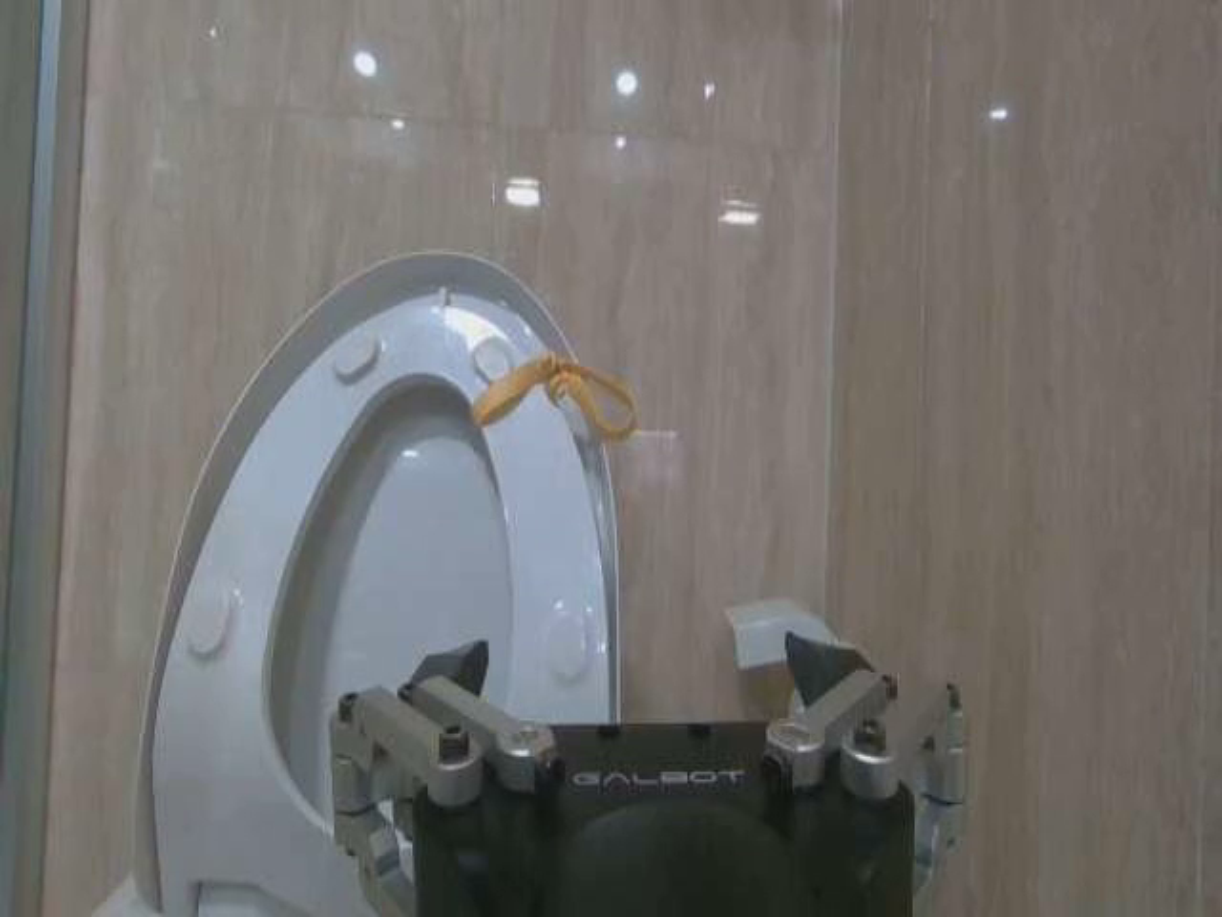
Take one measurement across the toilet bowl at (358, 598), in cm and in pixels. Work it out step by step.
Real size ≈ 37.6 cm
Edges: (177, 563), (616, 648)
Size in pixels = √((616 - 177)² + (648 - 563)²) = 447 px
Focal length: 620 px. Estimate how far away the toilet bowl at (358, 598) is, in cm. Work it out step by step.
Distance from the camera = focal length × real size / size in pixels = 620 × 37.6 / 447 = 52.2 cm
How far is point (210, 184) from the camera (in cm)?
73.7
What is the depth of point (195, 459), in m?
0.700
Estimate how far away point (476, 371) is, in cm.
57.0
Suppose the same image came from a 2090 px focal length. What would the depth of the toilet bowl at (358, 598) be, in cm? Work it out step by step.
Distance from the camera = focal length × real size / size in pixels = 2090 × 37.6 / 447 = 175.8 cm
